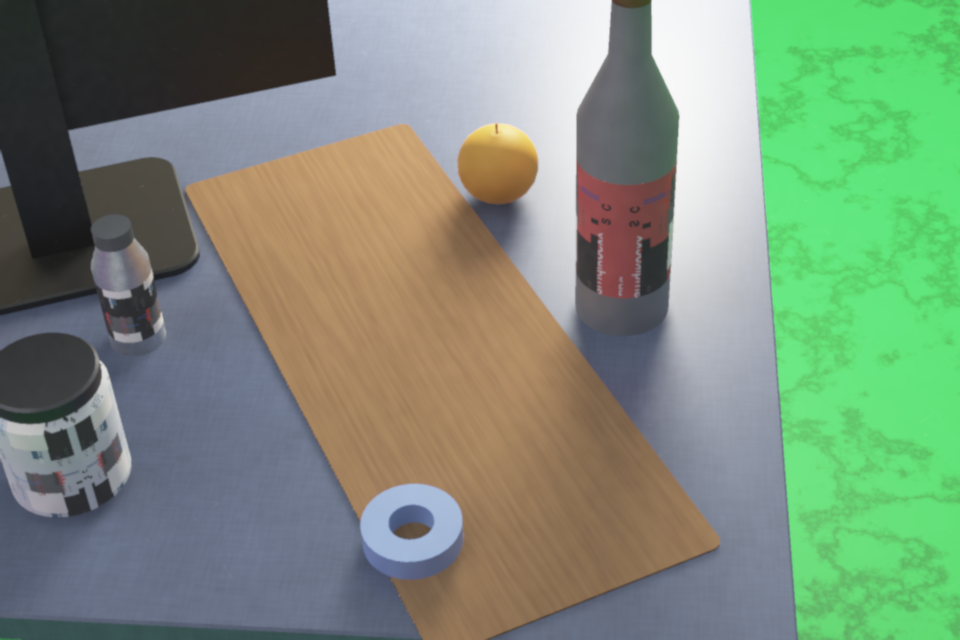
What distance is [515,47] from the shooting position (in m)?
1.57

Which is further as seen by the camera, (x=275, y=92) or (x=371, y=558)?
(x=275, y=92)

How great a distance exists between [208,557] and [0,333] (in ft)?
1.03

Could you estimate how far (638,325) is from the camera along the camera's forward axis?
1.25m

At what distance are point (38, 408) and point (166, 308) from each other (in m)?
0.25

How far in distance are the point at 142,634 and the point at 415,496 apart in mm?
208

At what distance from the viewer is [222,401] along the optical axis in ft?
3.98

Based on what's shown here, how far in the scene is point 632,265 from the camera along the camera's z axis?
1.20 meters

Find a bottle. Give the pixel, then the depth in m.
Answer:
(126, 288), 1.208 m

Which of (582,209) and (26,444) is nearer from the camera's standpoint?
(26,444)

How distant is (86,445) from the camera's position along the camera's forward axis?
1.09m

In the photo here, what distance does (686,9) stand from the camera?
161.8cm

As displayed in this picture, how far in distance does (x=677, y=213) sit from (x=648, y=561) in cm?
39.1

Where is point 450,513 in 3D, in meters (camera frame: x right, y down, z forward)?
(-0.020, 0.134, 1.091)

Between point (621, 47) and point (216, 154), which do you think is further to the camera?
point (216, 154)

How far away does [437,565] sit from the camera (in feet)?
3.51

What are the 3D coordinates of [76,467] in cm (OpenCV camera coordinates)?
(-28.1, 10.3, 109.4)

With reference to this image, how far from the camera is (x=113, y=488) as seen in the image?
44.51 inches
